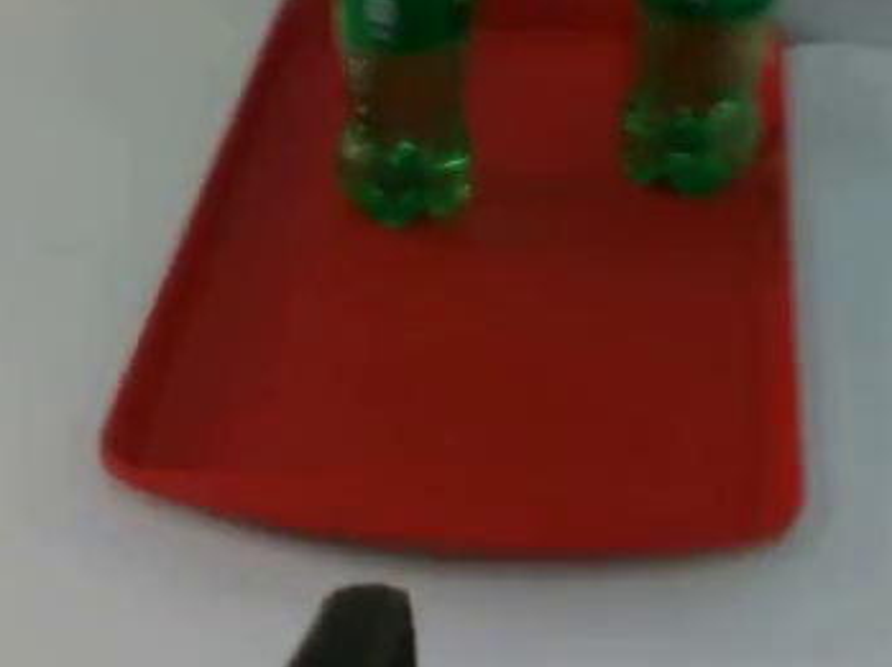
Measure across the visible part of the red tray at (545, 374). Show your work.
True size ~ 25.5 cm
Edge pixels: (177, 254), (788, 254)
Size in the image = 788 - 177 = 611 px
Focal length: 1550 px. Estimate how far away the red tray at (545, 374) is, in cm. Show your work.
Depth = focal length * true size / size in the image = 1550 * 25.5 / 611 = 64.7 cm
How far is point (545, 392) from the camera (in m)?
0.60
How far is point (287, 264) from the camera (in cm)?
65.6
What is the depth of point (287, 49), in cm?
77.3
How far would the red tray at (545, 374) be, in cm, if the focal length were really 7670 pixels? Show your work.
Depth = focal length * true size / size in the image = 7670 * 25.5 / 611 = 320.1 cm
